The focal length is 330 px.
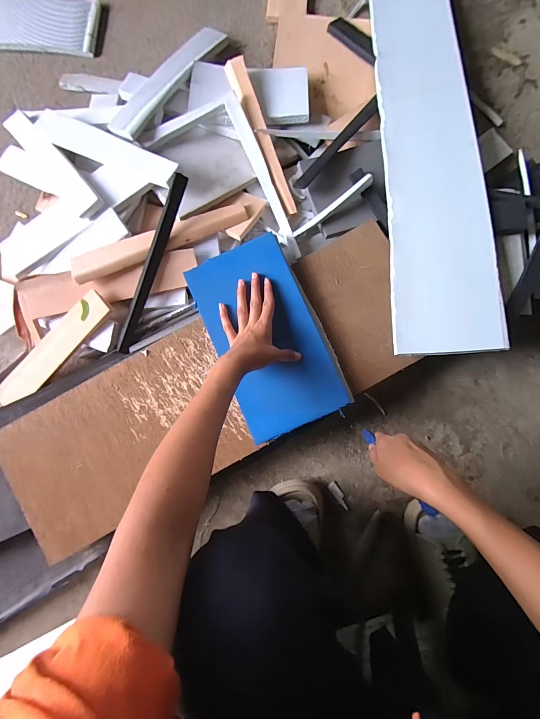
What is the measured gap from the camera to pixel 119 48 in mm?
621

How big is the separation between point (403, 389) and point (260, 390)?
256mm

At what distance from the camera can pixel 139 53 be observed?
62.1cm

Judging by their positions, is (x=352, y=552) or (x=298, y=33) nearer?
(x=352, y=552)

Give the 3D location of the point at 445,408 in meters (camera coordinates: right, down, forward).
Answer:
(0.299, 0.083, 0.555)

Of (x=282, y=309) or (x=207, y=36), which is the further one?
(x=207, y=36)

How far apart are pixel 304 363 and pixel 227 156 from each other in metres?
0.38

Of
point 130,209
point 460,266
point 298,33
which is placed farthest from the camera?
point 298,33

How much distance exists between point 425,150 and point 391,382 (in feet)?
1.21

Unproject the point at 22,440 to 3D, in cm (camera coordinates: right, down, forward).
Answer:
(-38.7, 12.7, 51.2)

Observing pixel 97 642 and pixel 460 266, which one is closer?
pixel 97 642

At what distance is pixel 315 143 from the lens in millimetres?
564

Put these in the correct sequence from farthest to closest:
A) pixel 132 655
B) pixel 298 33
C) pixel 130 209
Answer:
pixel 298 33 → pixel 130 209 → pixel 132 655

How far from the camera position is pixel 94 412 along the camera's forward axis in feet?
1.69

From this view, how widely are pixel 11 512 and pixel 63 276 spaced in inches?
15.26

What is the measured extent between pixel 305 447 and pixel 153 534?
36.7 centimetres

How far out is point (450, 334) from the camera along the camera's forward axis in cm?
45.5

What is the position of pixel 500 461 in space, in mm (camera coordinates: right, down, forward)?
(382, 170, 541)

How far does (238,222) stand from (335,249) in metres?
0.16

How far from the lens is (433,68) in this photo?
1.726 ft

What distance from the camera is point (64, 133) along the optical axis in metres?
0.56

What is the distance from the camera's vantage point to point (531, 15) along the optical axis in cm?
59.0

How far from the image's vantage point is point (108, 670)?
157 mm
